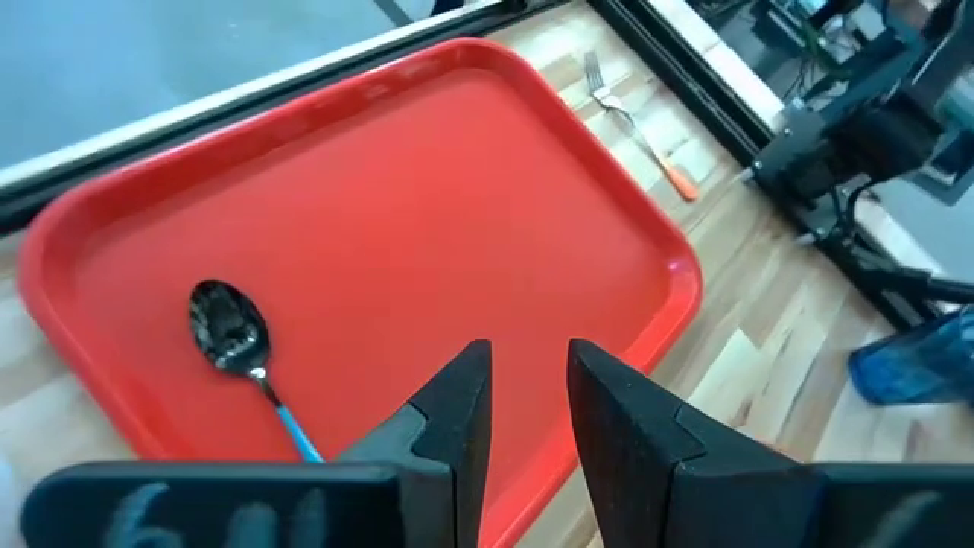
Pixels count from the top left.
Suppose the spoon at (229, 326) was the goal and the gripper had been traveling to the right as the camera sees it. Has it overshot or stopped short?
overshot
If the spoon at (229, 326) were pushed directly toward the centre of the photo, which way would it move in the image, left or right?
right
